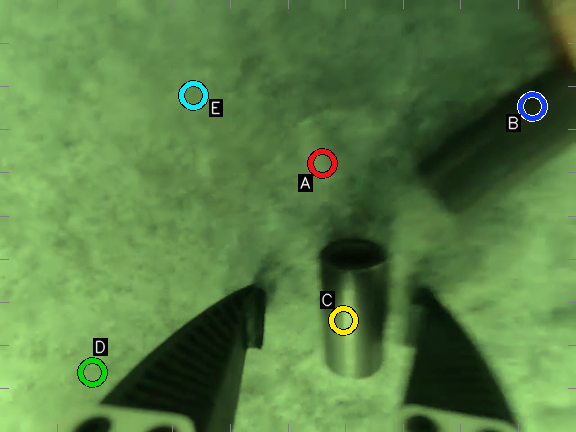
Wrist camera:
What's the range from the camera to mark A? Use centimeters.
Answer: around 10.4 centimeters
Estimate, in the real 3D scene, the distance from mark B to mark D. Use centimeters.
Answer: around 14.4 centimeters
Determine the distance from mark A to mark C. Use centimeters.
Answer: around 4.4 centimeters
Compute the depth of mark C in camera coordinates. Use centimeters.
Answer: around 11.2 centimeters
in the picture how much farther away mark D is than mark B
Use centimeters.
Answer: around 3.1 centimeters
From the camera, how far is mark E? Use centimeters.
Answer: around 9.7 centimeters
